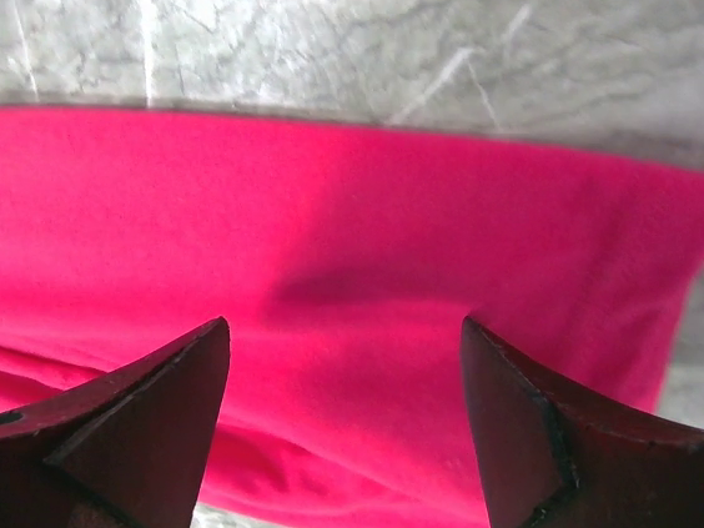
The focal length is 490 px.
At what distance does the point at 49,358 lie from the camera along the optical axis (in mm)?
221

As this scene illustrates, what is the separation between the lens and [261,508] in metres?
0.216

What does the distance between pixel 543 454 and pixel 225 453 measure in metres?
0.161

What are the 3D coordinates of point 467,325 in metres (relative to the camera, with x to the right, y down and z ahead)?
(0.033, 0.017, 0.137)

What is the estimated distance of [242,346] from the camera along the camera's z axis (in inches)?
6.94

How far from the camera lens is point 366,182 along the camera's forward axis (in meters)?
0.135

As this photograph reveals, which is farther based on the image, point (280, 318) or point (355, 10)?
point (280, 318)

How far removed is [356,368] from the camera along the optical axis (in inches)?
6.54

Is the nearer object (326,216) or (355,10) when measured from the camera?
(355,10)

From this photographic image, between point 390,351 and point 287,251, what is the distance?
47 millimetres

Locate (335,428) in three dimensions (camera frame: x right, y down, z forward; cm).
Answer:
(-0.6, 5.9, 17.5)

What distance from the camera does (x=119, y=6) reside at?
132mm

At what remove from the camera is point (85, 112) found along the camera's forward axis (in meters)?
0.150

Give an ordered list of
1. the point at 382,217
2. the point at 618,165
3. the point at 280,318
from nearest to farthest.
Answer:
the point at 618,165
the point at 382,217
the point at 280,318

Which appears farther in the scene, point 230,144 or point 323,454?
point 323,454

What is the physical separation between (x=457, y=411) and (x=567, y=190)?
0.081 m

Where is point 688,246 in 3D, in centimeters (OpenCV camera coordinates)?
(8.3, -0.4, 11.9)

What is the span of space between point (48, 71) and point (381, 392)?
0.477 ft

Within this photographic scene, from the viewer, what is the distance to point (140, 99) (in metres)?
0.144

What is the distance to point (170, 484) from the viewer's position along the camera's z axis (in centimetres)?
10.3

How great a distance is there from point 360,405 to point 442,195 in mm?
81

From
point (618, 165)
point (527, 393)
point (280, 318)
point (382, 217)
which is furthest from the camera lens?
point (280, 318)

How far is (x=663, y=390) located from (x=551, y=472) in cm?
9.4
